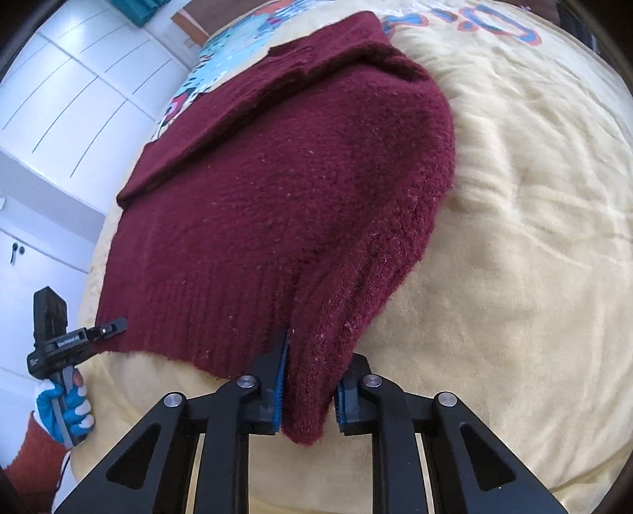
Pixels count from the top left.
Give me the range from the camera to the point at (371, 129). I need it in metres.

I'd say 0.137 m.

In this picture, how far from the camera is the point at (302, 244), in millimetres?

136 mm, roughly.

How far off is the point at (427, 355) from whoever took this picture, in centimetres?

9.5 cm or so.

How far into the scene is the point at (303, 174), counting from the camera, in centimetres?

The camera is 15.4 cm from the point at (303, 174).

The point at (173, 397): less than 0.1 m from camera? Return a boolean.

true

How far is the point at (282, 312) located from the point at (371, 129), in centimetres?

About 12.7 cm, straight-line.

